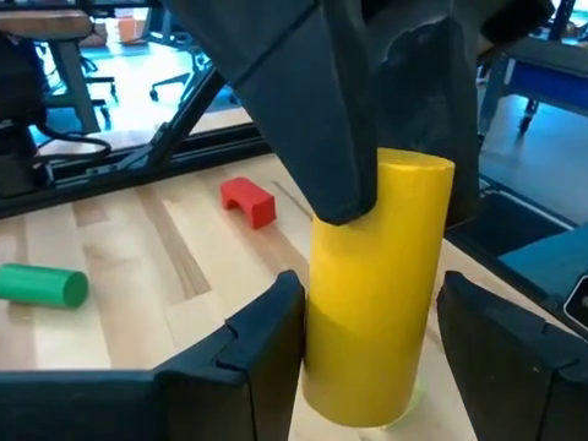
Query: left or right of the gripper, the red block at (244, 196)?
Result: Left, that's it.
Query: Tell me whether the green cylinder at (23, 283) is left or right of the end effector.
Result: My answer: left.
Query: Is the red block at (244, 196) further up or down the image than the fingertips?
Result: In the image, the red block at (244, 196) appears further up.
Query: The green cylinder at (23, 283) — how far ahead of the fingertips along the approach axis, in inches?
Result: About 6.8 inches.
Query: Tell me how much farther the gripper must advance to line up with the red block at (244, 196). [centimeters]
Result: 30.1 centimeters in the pointing direction.
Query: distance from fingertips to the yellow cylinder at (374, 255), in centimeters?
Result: approx 3.1 centimeters
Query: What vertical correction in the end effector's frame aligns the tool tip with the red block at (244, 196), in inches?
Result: The up/down move of the end effector in its own frame that lines it up with the red block at (244, 196) is 2.3 inches down.
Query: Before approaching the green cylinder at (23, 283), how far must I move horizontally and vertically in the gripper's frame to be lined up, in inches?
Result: Shift 9.9 inches to the left and 3.6 inches down.
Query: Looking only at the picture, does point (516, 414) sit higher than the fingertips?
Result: No.
